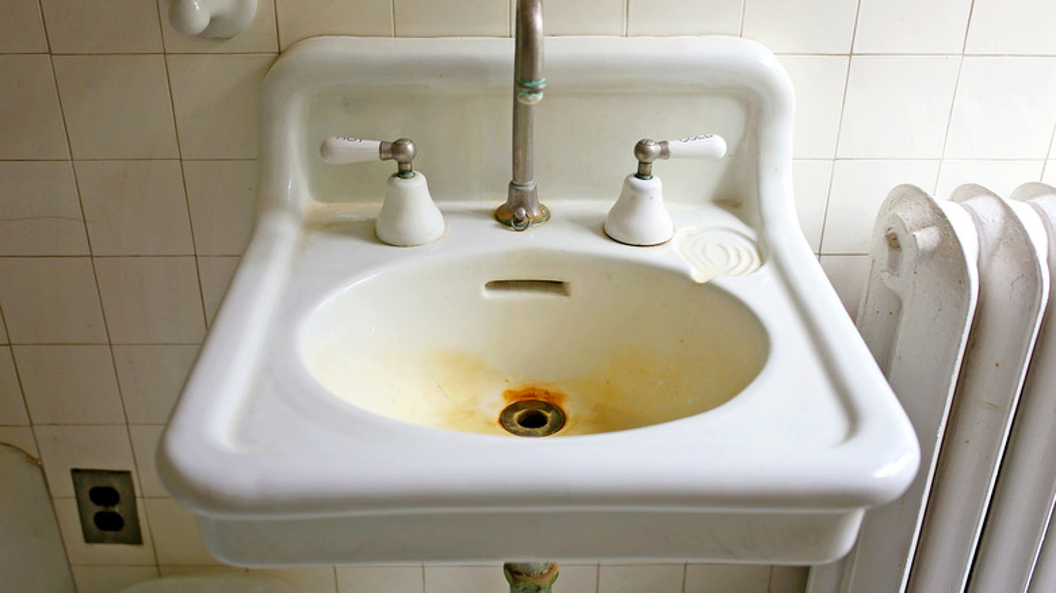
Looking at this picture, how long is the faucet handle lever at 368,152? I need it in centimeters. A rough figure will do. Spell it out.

eight centimetres

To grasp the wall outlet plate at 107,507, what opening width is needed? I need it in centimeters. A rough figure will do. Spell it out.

seven centimetres

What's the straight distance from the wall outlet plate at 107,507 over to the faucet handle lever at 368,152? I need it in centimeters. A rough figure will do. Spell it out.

sixty centimetres

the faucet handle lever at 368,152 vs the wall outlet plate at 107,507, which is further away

the wall outlet plate

